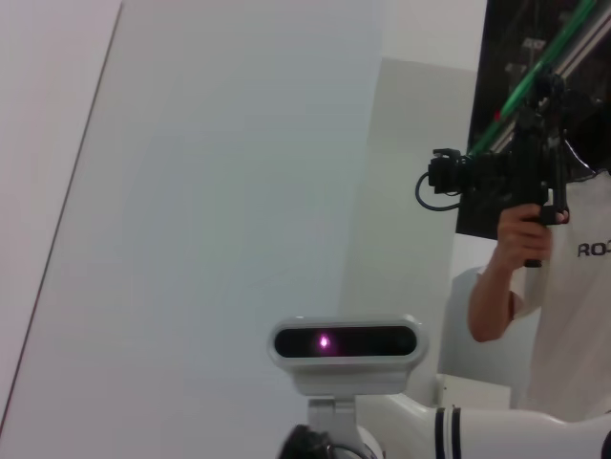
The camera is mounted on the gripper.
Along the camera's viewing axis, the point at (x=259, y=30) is 34.2 inches out.
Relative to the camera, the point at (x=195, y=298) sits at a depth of 31.2 inches.
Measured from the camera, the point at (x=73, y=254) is 30.9 inches away.
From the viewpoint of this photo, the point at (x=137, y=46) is 33.1 inches away.
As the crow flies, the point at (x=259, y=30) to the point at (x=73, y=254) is 16.5 inches.
